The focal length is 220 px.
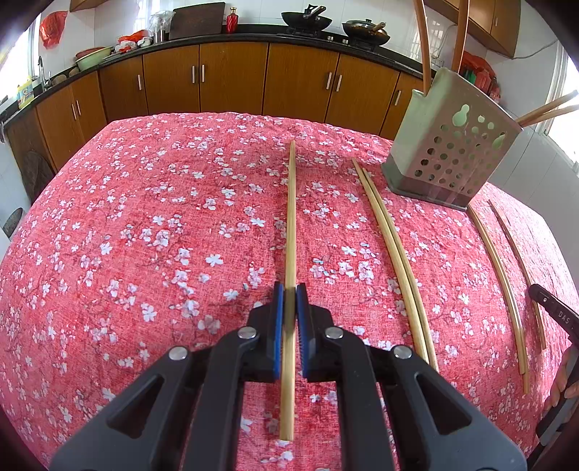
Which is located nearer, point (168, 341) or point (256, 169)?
point (168, 341)

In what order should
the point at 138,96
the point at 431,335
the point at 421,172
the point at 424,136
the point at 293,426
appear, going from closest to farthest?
the point at 293,426 < the point at 431,335 < the point at 424,136 < the point at 421,172 < the point at 138,96

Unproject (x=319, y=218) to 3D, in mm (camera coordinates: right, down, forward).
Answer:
(23, -14, 167)

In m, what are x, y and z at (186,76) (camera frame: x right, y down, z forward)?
(-0.557, -0.871, 0.889)

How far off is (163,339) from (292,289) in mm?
79

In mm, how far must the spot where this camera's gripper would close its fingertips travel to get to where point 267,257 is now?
26

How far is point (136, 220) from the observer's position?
0.459ft

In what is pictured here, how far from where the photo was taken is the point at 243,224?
152 millimetres

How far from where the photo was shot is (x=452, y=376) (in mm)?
96

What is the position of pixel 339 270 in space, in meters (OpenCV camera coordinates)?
(0.033, 0.022, 0.140)

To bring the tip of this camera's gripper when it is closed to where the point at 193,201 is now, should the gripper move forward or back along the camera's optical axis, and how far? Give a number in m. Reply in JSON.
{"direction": "forward", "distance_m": 0.030}

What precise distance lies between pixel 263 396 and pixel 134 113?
158.6 cm

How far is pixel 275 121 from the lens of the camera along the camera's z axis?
10.52 inches

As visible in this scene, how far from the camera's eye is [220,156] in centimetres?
20.3

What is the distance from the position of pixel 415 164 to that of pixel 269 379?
0.682 ft

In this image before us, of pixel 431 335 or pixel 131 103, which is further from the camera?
pixel 131 103

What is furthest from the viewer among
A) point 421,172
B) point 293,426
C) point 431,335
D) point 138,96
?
point 138,96

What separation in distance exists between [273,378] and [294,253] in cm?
8.3

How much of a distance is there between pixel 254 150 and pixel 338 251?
0.14 metres

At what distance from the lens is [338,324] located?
11.7 cm

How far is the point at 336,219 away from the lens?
16.8 centimetres

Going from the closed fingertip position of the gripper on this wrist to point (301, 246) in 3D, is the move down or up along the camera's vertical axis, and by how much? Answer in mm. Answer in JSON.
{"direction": "up", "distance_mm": 28}

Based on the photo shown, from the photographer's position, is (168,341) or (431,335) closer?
(168,341)

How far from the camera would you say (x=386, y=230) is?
0.537ft

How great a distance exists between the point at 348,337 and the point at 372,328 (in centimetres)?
5.4

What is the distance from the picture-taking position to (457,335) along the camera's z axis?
11.5cm

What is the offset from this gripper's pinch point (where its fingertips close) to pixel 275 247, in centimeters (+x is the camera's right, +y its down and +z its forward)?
(-0.9, -2.8, 1.4)
